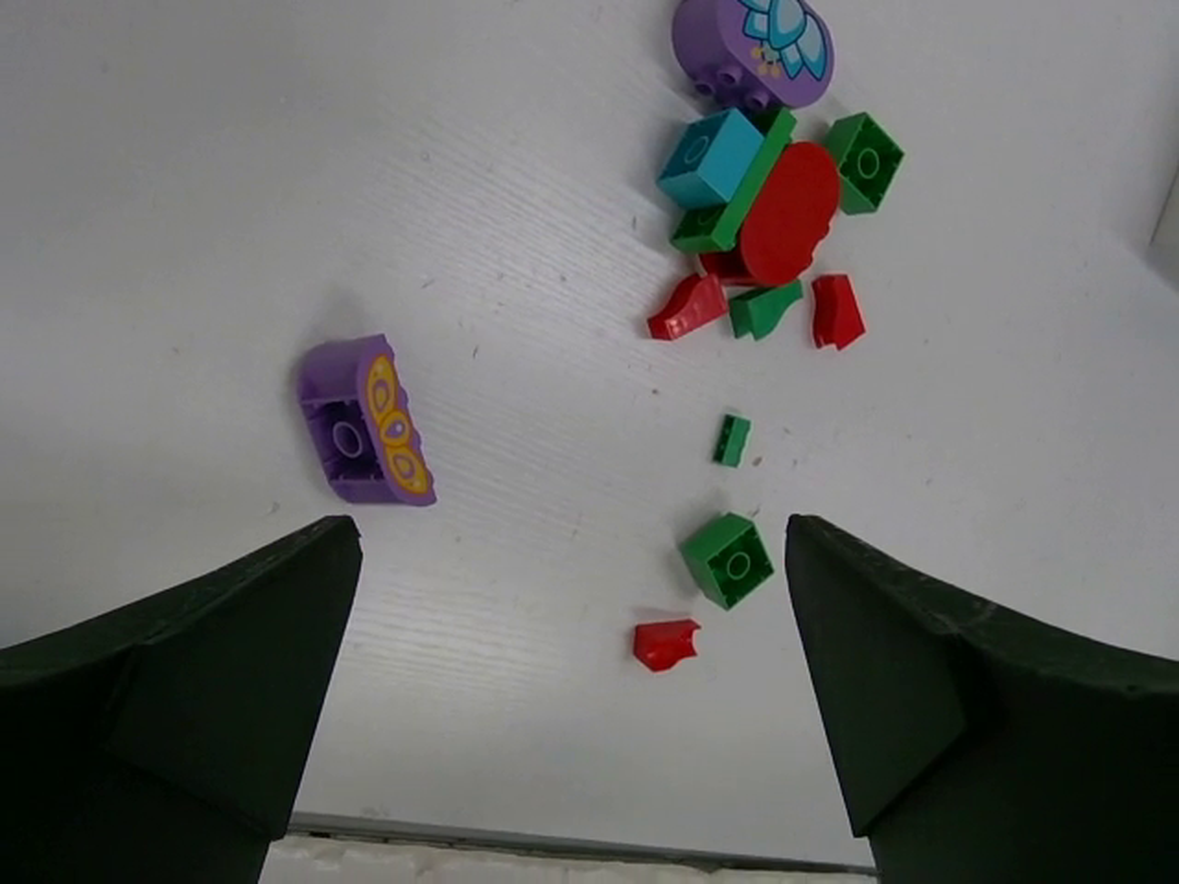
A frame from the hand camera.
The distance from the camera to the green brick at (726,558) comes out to 337 millimeters.
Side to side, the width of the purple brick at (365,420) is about 36 millimeters.
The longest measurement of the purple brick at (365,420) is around 59 millimeters.
